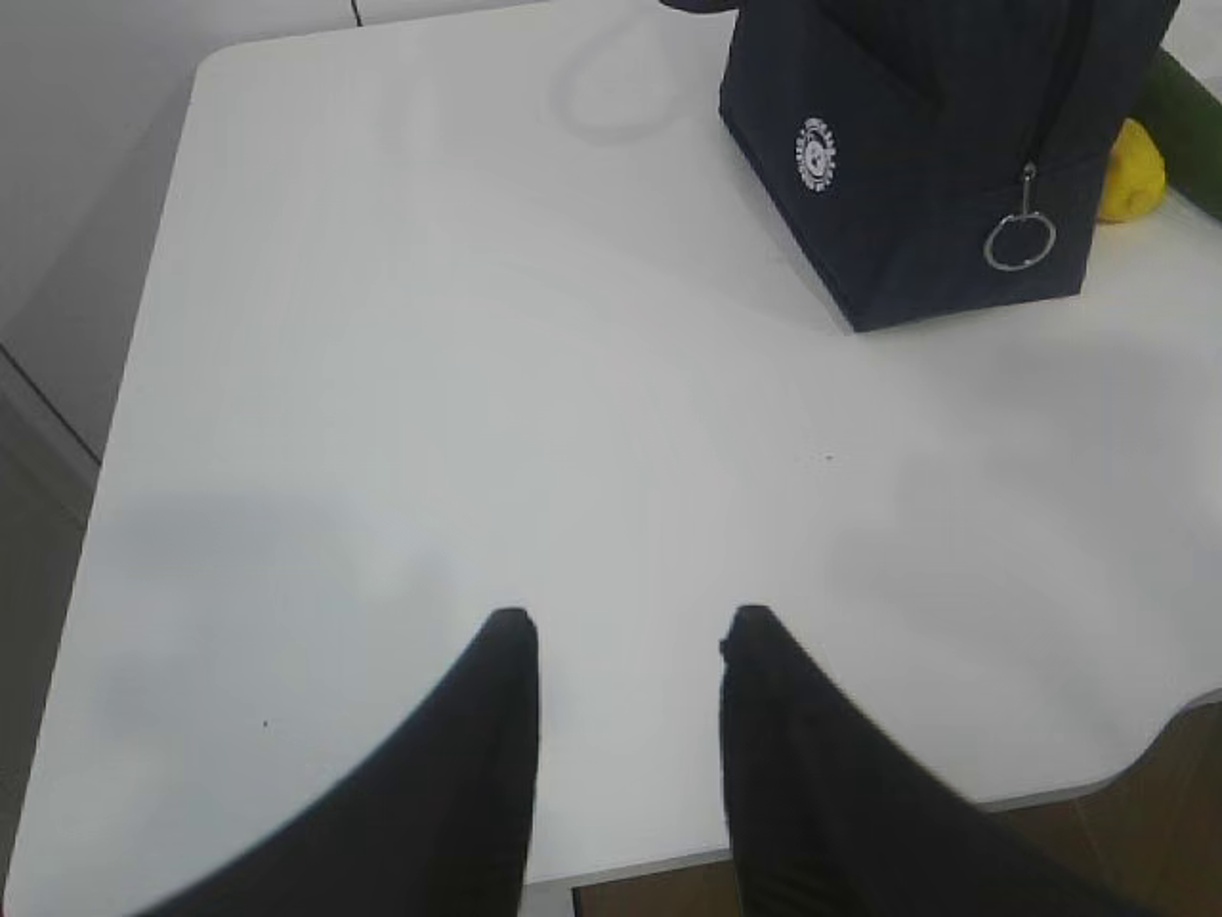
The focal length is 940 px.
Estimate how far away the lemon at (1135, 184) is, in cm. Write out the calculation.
Real size ≈ 3.9 cm
Opposite edges: (1127, 220), (1147, 133)
Apparent size = sqrt((1147 - 1127)^2 + (220 - 133)^2) = 89 px
Distance from the camera = focal length * real size / apparent size = 940 * 3.9 / 89 = 41.2 cm
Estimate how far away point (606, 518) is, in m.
0.36
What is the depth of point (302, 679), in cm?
32.8
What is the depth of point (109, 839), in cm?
29.8
